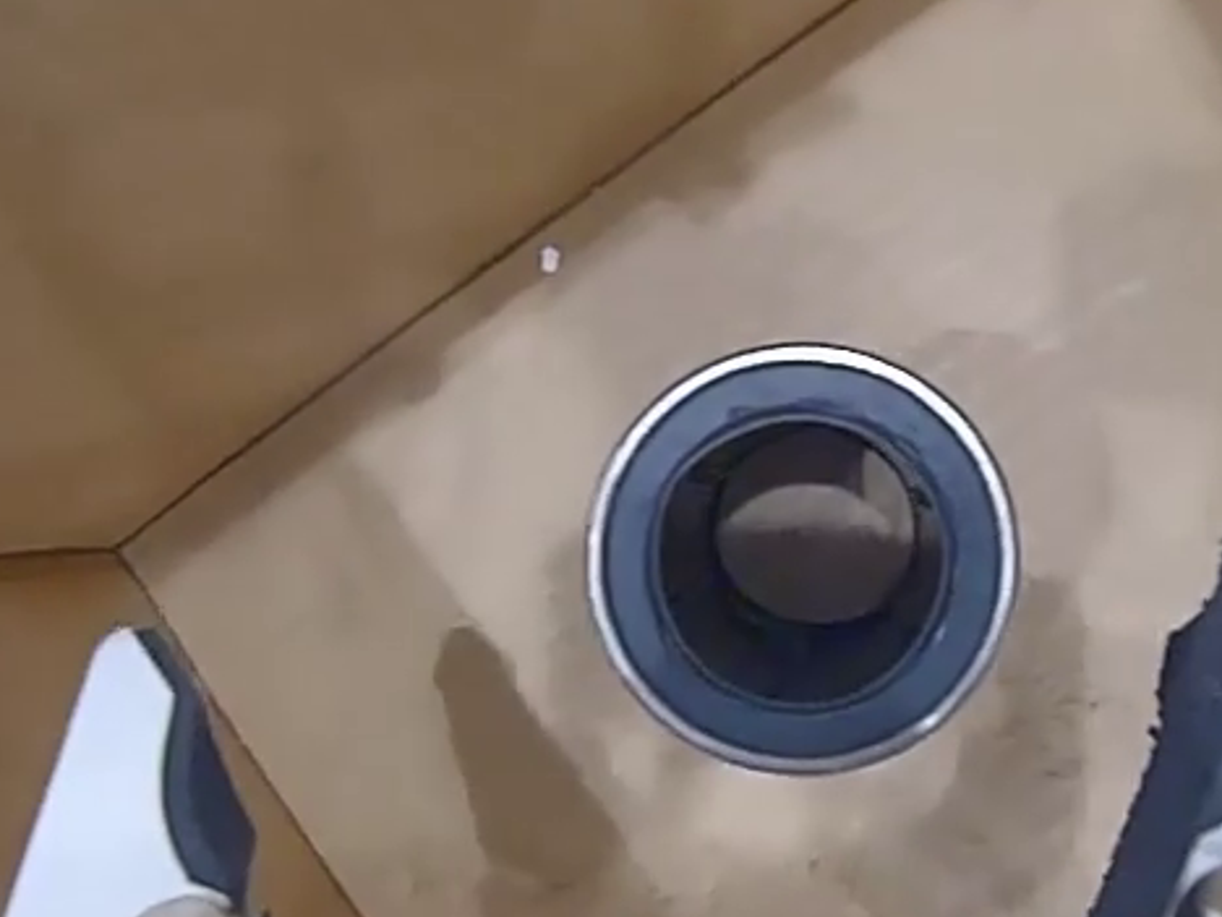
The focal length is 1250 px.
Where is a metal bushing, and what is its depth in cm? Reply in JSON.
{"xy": [805, 549], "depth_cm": 15.5}
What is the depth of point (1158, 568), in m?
0.207
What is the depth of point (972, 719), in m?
0.213
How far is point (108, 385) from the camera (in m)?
0.166
